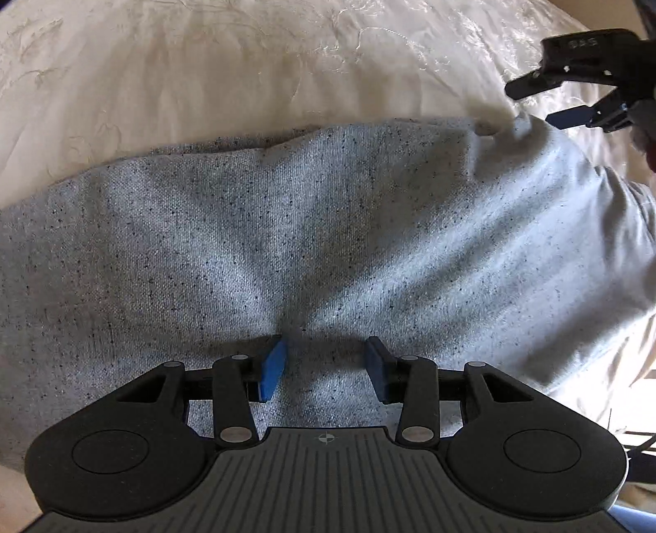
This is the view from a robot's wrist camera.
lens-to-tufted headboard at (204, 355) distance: Not in this picture
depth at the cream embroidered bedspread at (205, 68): 6.0 inches
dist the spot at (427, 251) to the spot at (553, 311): 4.9 inches
